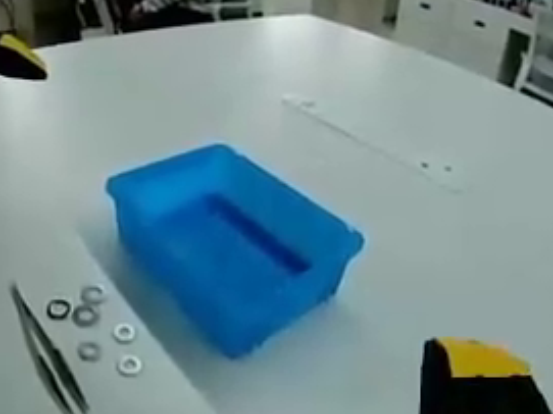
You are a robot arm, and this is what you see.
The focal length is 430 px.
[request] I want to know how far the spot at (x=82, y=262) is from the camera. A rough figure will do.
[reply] Seen from the camera, the spot at (x=82, y=262) lies at a depth of 31 cm.
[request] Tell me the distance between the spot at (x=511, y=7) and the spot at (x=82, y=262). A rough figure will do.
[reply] The Euclidean distance from the spot at (x=511, y=7) to the spot at (x=82, y=262) measures 507 cm.
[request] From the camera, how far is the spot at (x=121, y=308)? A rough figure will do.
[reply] The distance between the lens and the spot at (x=121, y=308) is 28 cm.
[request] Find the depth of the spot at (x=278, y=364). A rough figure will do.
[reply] In this image, the depth of the spot at (x=278, y=364) is roughly 27 cm.
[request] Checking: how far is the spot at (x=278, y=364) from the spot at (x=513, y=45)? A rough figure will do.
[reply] The distance separating the spot at (x=278, y=364) and the spot at (x=513, y=45) is roughly 253 cm.
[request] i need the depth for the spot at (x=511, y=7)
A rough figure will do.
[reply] Looking through the camera, the spot at (x=511, y=7) is about 392 cm away.
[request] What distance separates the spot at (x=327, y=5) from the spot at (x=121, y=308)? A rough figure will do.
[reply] The 3D distance between the spot at (x=327, y=5) and the spot at (x=121, y=308) comes to 327 cm.
